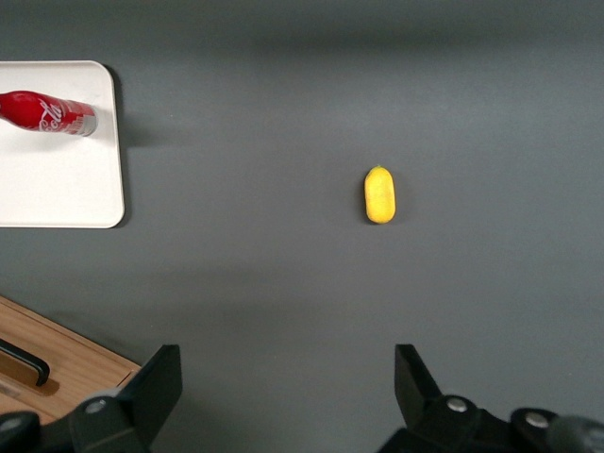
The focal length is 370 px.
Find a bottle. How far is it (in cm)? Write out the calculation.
Position in the image: (45, 113)
Edges: (43, 131), (51, 96)
Size in pixels = sqrt((51 - 43)^2 + (131 - 96)^2) = 36 px
Physical size: about 5.0 cm
Depth = focal length * physical size / size in pixels = 370 * 5.0 / 36 = 51.4 cm
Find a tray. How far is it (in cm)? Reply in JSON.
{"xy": [57, 178], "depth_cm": 60.8}
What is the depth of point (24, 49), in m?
0.57
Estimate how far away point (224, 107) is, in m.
0.58
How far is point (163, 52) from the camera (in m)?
0.56
